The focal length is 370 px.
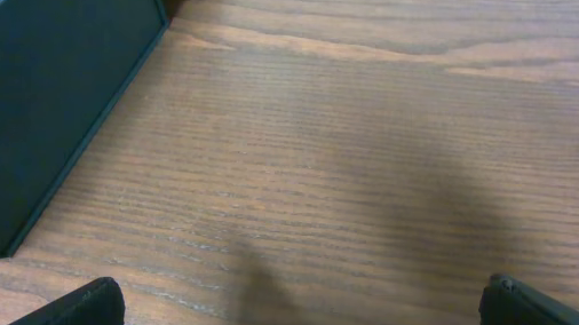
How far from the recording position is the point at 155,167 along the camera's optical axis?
7.71 inches

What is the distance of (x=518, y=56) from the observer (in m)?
0.241

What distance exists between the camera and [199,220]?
0.178 metres

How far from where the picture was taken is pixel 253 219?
178mm

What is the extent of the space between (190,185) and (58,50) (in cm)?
8.6

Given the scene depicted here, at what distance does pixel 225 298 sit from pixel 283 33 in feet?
0.584

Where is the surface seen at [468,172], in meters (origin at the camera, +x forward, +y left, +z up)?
(0.191, -0.093, -0.005)

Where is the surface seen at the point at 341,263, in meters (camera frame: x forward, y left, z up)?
(0.165, -0.023, -0.045)

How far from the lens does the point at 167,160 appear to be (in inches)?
7.81

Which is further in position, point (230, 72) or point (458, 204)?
point (230, 72)

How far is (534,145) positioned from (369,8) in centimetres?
14.8

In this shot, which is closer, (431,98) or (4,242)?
(4,242)

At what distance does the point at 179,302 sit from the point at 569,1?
1.106 feet

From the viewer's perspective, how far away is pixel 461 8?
271 mm

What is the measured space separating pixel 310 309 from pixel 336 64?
152 mm

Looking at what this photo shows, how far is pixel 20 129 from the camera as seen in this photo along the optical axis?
160 millimetres

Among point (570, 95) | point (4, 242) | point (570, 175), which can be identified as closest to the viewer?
point (4, 242)

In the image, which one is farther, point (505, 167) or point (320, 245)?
point (505, 167)

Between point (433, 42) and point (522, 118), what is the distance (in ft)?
0.254

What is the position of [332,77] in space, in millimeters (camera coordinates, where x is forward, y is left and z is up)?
(232, -27, 53)

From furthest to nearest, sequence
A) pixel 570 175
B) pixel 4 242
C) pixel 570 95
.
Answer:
pixel 570 95
pixel 570 175
pixel 4 242

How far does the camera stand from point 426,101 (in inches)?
8.65

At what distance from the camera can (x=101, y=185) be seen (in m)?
0.190
